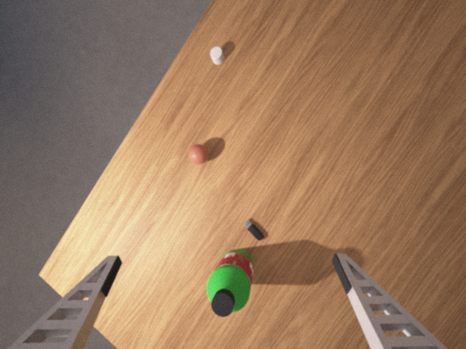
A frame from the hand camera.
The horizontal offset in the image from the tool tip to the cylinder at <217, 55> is 2.1 centimetres to the left.
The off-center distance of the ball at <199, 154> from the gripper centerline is 5.6 centimetres to the left.
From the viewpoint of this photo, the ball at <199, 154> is 39.8 centimetres away.
